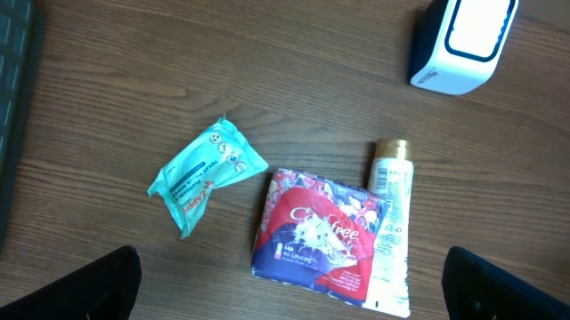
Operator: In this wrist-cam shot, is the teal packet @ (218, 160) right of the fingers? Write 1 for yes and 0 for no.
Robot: 0
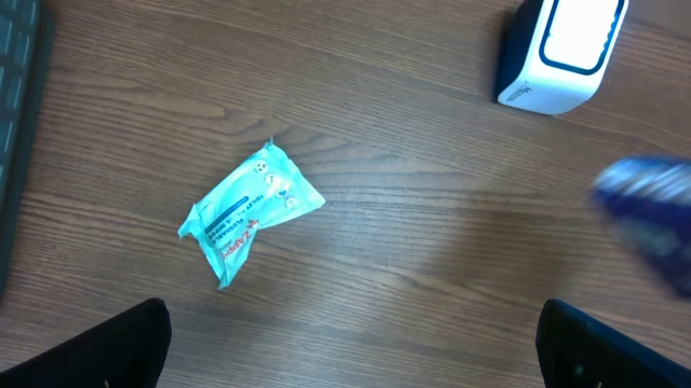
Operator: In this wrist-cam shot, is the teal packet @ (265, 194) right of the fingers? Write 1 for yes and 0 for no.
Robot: 0
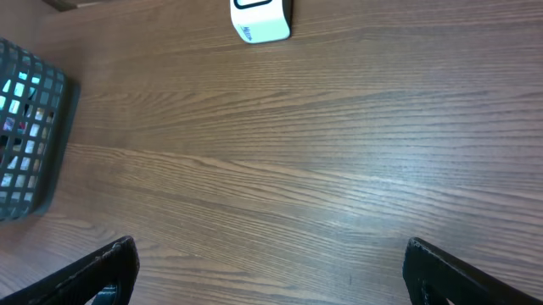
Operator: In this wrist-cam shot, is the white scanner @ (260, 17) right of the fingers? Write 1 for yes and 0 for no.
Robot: 0
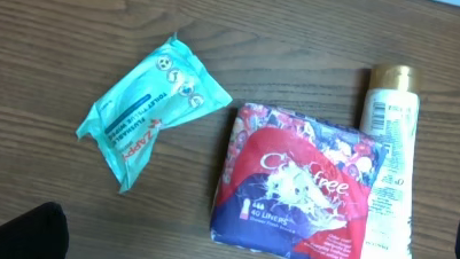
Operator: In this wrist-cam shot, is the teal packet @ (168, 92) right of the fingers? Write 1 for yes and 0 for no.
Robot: 0
